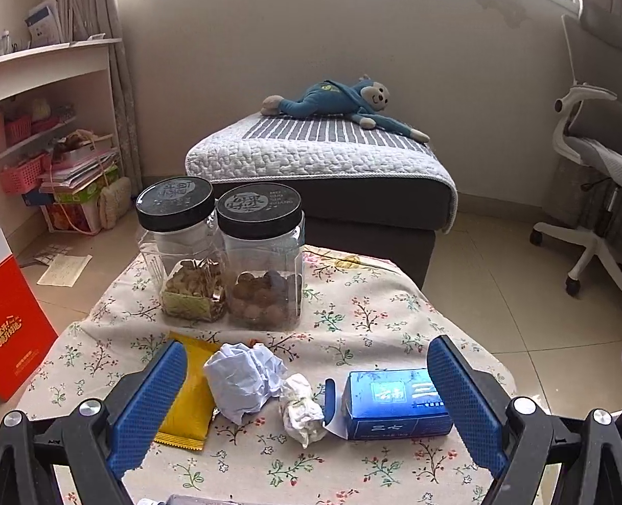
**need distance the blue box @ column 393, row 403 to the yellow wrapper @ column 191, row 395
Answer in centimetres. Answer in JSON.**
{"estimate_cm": 19.8}

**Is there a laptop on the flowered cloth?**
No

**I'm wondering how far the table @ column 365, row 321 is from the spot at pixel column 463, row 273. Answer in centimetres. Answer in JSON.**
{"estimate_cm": 65.9}

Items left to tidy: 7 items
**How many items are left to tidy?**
7 items

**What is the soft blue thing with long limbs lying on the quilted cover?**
A stuffed toy monkey

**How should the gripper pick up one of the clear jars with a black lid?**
Grip it firmly around the body and keep it upright as you lift.

